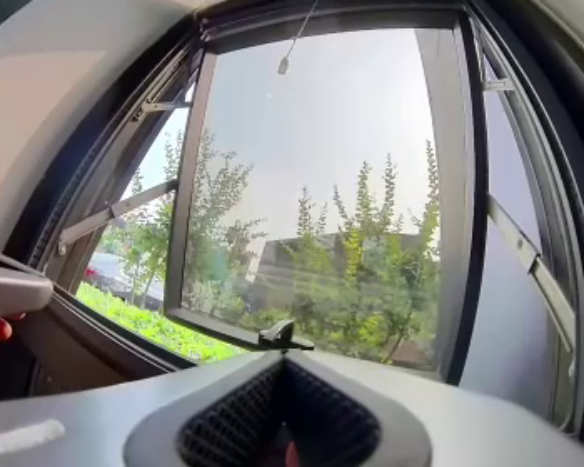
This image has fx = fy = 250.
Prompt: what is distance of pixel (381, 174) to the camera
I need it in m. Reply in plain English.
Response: The estimated depth of pixel (381, 174) from the camera is 0.488 m.

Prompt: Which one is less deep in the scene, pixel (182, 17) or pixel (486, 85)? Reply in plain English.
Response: The nearer to the camera, of pixel (182, 17) and pixel (486, 85), is pixel (486, 85).

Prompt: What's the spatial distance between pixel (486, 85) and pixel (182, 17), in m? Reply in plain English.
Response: distance from pixel (486, 85) to pixel (182, 17) is roughly 0.759 m

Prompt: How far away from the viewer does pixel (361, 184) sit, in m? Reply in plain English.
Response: The image puts pixel (361, 184) at a depth of 0.500 m.

